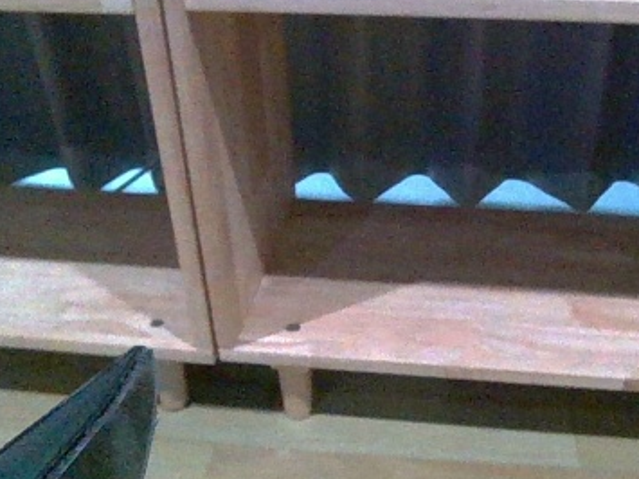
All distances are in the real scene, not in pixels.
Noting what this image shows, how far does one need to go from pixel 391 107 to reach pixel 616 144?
0.284 meters

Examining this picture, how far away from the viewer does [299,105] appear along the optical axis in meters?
0.893

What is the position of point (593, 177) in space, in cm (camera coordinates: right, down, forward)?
(34.5, -7.8, 87.5)

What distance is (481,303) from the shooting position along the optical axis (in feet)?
2.564

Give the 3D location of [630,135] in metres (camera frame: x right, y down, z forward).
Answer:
(0.383, -0.127, 0.846)

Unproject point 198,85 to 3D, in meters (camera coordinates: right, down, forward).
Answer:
(-0.094, -0.122, 0.571)

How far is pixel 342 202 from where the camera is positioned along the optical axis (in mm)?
948

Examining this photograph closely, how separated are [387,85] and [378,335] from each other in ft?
1.029

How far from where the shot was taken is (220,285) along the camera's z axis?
703 millimetres

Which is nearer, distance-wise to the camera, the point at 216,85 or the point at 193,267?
the point at 216,85

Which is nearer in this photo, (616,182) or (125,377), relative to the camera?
(125,377)

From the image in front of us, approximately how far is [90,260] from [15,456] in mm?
829

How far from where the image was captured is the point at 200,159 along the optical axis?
24.00 inches

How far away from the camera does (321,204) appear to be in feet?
3.115

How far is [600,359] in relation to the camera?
0.698 meters

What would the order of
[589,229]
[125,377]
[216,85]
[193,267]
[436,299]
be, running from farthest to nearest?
[589,229] > [436,299] > [193,267] > [216,85] > [125,377]

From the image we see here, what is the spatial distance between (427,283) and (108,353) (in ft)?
1.143

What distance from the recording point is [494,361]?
0.713 meters

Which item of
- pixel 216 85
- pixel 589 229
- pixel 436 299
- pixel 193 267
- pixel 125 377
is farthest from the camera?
pixel 589 229

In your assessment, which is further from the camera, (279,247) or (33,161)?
(33,161)

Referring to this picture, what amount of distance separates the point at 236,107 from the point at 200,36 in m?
0.118

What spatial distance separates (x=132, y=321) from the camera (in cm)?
77.9

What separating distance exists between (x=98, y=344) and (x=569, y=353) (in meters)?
0.480
